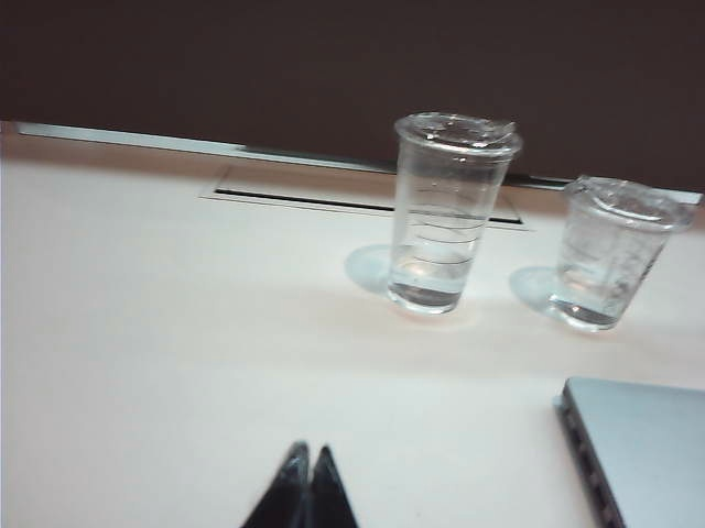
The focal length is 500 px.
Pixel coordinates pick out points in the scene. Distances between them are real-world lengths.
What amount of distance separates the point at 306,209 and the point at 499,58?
0.302m

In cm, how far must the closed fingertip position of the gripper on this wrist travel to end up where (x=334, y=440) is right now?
21.3

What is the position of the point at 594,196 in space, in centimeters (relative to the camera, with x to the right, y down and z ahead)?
(18.1, -5.4, 39.2)

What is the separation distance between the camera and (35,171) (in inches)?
23.72

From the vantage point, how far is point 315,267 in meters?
0.471

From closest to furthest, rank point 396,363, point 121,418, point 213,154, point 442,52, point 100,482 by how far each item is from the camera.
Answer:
point 100,482 → point 121,418 → point 396,363 → point 442,52 → point 213,154

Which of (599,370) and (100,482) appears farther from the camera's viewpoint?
(599,370)

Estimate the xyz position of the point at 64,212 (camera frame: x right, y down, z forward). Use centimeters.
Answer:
(-30.4, -5.4, 51.4)

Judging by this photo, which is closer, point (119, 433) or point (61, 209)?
point (119, 433)

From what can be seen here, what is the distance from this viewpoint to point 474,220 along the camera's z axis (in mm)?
379

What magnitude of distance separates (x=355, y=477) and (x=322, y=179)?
0.469 metres

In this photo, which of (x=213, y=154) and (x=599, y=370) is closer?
(x=599, y=370)

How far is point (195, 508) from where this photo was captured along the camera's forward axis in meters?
0.251

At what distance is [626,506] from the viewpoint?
25.5 centimetres

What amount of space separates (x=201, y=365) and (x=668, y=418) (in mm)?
303

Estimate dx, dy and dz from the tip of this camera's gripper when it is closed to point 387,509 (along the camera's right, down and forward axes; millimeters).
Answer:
(22, 90, 167)

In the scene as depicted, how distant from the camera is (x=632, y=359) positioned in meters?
0.401

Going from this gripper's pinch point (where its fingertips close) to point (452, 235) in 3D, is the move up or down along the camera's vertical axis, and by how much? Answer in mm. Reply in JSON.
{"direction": "up", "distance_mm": 60}

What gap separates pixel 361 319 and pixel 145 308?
0.554 ft

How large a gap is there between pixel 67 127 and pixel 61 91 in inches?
1.89

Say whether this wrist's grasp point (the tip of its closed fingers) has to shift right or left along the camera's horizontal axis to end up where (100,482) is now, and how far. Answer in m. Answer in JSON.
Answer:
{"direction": "left", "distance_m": 0.124}

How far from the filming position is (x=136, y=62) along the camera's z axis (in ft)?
2.070

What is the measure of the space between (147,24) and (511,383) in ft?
1.901

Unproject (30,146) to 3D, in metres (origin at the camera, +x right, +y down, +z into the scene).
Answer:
(-0.442, -0.158, 0.669)

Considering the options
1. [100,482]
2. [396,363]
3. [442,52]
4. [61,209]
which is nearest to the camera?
[100,482]

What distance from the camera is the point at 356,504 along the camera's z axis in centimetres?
26.3

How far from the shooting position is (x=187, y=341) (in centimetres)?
36.0
